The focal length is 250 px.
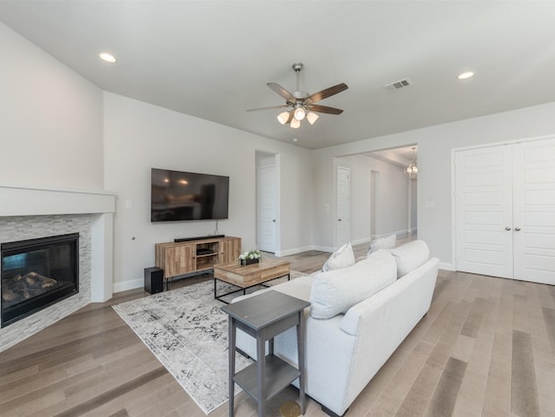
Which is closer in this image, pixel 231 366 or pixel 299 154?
pixel 231 366

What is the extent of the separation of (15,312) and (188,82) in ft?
9.92

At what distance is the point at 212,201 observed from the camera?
4456mm

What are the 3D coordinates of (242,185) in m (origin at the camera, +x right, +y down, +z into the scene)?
(-0.74, -0.49, 5.17)

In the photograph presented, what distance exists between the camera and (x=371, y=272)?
71.8 inches

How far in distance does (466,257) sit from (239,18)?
5.26 metres

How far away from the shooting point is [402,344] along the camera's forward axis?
233cm

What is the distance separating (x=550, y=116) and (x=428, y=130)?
160 centimetres

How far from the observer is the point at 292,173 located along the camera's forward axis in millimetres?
6450

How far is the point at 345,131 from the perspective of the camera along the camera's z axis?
17.3ft

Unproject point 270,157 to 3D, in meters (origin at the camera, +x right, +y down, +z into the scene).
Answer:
(-0.19, -1.29, 6.36)

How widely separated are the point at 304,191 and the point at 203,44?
4.77 meters

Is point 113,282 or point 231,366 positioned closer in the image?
point 231,366

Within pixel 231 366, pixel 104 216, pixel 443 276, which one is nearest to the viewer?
pixel 231 366

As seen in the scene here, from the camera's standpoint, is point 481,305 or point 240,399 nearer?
point 240,399

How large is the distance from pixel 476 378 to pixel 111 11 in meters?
4.00

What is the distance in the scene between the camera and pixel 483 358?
2.13m

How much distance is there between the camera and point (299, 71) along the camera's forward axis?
2884mm

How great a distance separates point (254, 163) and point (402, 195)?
725 centimetres

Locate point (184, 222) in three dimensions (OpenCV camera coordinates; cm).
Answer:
(-162, 24, 427)

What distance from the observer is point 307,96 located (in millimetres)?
2798

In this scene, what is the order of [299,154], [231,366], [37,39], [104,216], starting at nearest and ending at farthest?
[231,366] < [37,39] < [104,216] < [299,154]

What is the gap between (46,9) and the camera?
6.45 ft
